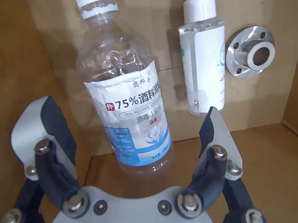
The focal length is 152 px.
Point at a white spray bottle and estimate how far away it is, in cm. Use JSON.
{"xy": [203, 53], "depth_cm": 12.9}
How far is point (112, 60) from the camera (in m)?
0.110
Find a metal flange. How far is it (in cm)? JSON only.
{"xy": [250, 51], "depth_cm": 14.1}
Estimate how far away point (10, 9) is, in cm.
12.0
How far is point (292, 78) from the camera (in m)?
0.178
